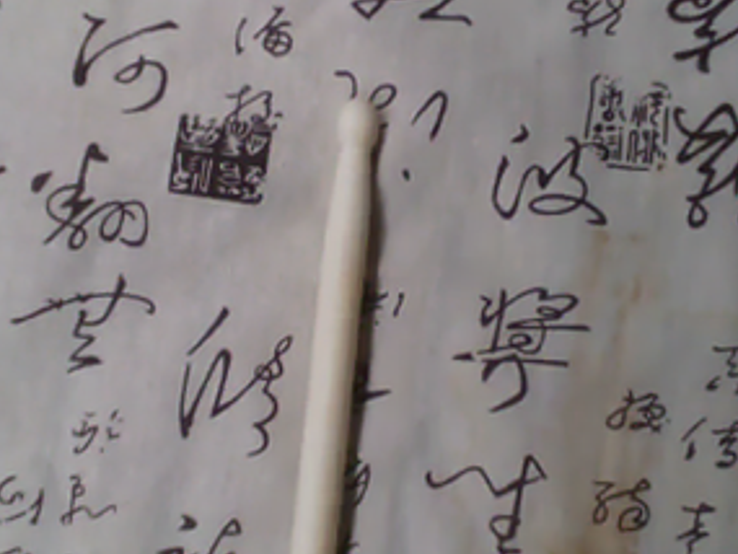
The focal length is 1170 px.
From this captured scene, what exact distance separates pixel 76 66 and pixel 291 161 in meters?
0.079

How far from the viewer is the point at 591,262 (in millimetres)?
399

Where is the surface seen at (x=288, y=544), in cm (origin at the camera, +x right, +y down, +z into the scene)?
(-2.7, 8.9, 38.2)

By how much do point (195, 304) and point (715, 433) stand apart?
7.09 inches

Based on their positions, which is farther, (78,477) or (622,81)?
(622,81)

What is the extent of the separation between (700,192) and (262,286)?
0.497 feet

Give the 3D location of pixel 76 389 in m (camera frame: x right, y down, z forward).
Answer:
(-0.097, 0.037, 0.383)

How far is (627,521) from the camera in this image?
39.2 cm

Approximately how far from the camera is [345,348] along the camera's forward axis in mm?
381

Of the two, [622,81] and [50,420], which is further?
[622,81]

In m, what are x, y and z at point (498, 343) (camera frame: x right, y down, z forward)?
(0.044, 0.022, 0.395)

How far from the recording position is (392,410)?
0.390 m

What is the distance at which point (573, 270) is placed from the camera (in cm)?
39.9

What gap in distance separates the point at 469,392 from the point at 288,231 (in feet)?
0.267

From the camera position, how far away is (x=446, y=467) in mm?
389

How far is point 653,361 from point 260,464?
137 millimetres

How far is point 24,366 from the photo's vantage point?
38.2cm

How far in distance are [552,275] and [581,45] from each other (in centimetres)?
8.0

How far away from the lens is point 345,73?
397 millimetres

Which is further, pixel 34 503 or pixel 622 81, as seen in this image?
pixel 622 81

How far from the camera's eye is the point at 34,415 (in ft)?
1.250
